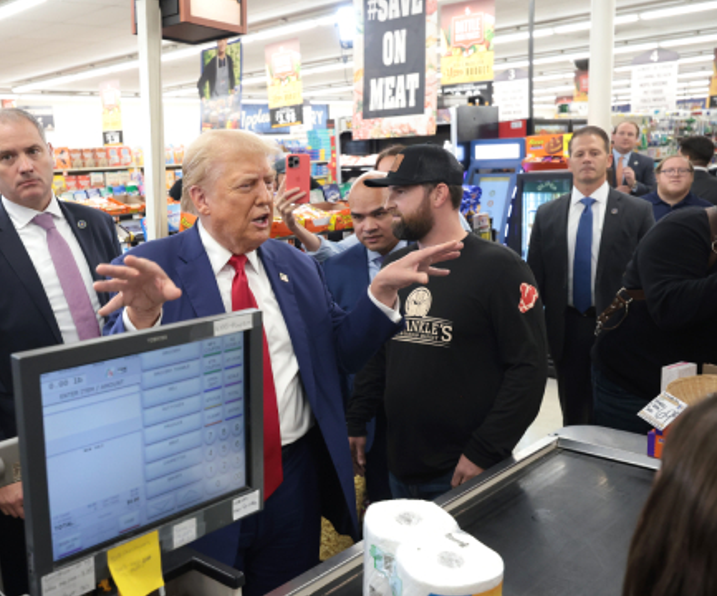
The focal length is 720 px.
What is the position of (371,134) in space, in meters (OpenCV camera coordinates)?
(0.12, -1.41, 6.31)

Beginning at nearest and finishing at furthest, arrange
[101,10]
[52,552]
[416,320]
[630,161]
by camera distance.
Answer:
[52,552] → [416,320] → [630,161] → [101,10]

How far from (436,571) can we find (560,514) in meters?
0.89

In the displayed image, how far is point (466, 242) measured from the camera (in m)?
2.25

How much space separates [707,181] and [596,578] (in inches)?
215

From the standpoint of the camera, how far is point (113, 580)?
97cm

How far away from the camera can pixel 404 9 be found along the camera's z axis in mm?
6202

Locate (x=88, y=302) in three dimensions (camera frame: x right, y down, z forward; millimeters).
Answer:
(-962, 16, 2577)

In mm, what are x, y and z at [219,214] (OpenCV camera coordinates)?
(-356, -213, 1858)

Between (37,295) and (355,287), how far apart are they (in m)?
1.19

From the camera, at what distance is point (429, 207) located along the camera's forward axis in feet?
7.56

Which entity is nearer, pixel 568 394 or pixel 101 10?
pixel 568 394

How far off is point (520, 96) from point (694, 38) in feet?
13.8

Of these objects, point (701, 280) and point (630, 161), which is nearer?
point (701, 280)

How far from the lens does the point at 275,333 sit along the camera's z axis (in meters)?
1.86

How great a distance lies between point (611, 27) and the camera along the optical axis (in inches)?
294

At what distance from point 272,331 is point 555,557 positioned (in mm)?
864

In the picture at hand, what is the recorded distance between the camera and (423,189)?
7.53 feet

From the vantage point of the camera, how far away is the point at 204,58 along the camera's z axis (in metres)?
7.76

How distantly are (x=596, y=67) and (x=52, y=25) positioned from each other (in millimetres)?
9841

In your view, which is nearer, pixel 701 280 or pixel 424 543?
pixel 424 543

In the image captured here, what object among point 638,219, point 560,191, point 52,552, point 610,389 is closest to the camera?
point 52,552

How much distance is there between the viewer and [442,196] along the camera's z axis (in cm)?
231
